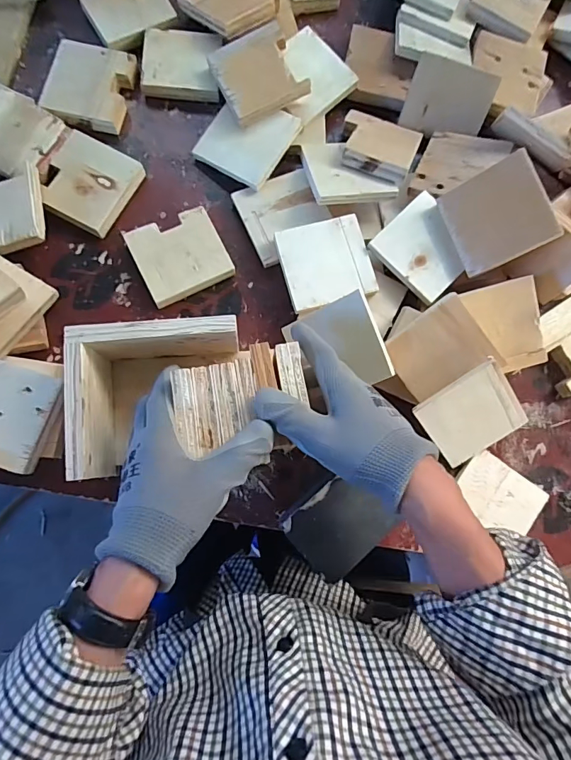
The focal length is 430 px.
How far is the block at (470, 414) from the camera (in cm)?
43.4
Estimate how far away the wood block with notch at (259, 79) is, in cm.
47.7
